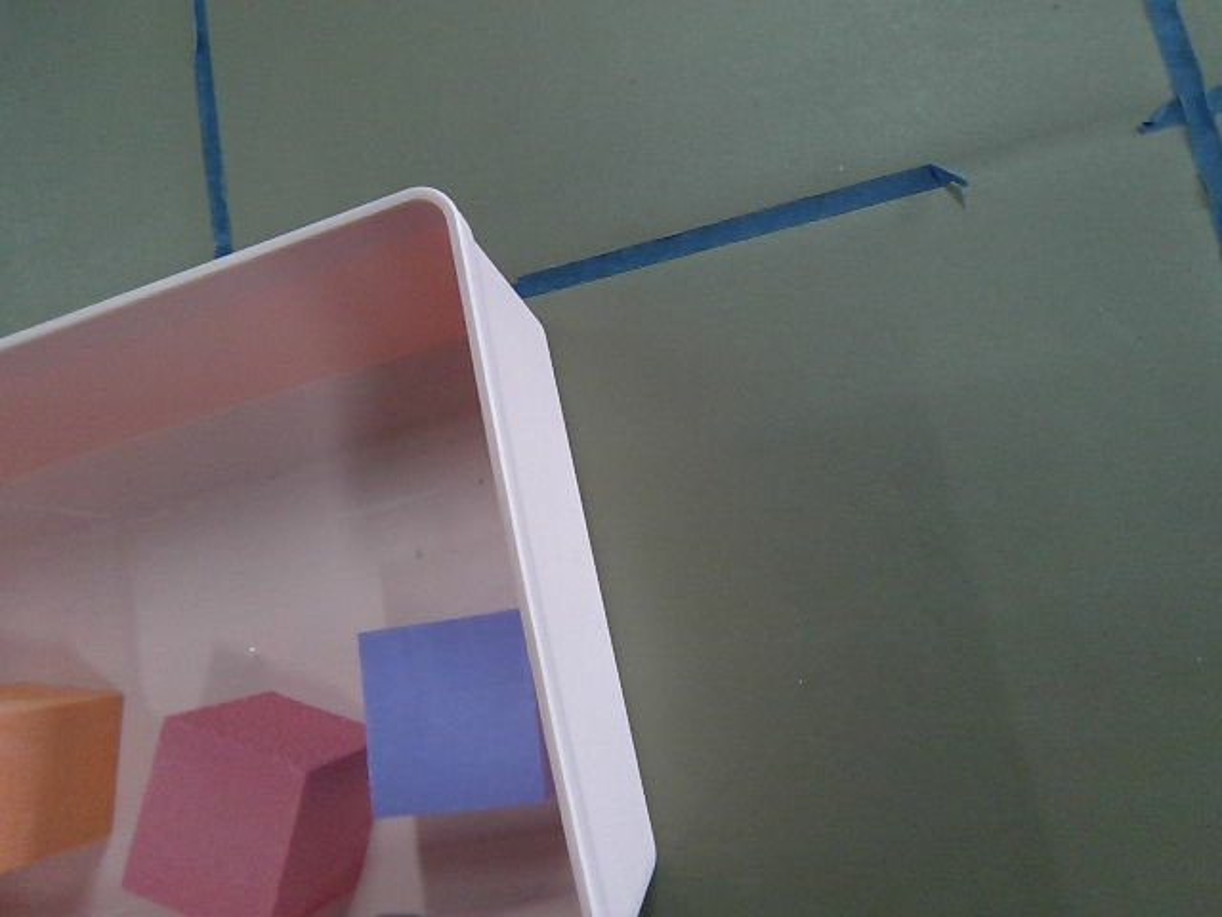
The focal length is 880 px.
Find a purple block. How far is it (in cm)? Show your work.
Pixel: (451, 711)
Edge pixels: (436, 623), (464, 808)
Span in pixels = √((464 - 436)² + (808 - 623)²) = 187 px
Actual span ≈ 5.9 cm
Depth = focal length · actual span / span in pixels = 880 · 5.9 / 187 = 27.8 cm
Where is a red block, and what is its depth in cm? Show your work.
Pixel: (256, 816)
Edge pixels: (150, 783), (368, 840)
Span in pixels = √((368 - 150)² + (840 - 783)²) = 225 px
Actual span ≈ 8.3 cm
Depth = focal length · actual span / span in pixels = 880 · 8.3 / 225 = 32.5 cm
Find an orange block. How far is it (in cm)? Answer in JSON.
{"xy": [58, 730], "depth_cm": 36.2}
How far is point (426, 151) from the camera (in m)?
0.39
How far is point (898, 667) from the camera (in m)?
0.32
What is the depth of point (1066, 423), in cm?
31.2
